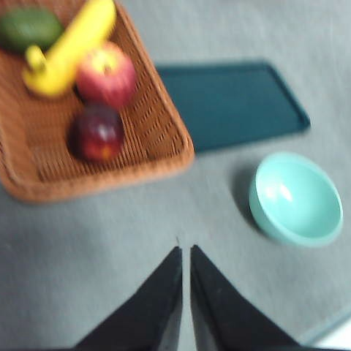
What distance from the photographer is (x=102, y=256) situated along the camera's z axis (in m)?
0.348

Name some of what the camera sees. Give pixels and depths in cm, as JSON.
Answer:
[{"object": "green fruit", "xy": [25, 28], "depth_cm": 39.7}]

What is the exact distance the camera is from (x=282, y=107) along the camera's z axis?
0.555 m

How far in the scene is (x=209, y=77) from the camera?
537mm

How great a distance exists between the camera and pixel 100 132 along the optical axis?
0.343m

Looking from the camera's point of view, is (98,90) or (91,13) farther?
(91,13)

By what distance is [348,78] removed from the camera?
2.201 feet

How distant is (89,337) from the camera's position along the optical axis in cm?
7.1

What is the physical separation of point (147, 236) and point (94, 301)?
86 mm

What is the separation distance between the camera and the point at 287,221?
0.440 m

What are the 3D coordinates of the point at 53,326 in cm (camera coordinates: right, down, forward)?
(-10.9, 13.6, 30.4)

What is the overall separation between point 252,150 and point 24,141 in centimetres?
30.3

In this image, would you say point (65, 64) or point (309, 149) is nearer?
point (65, 64)

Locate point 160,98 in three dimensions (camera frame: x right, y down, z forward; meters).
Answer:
(-0.018, -0.092, 0.400)

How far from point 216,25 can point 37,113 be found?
38.5cm

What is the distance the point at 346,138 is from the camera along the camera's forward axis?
1.878 ft

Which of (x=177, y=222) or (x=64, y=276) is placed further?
(x=177, y=222)
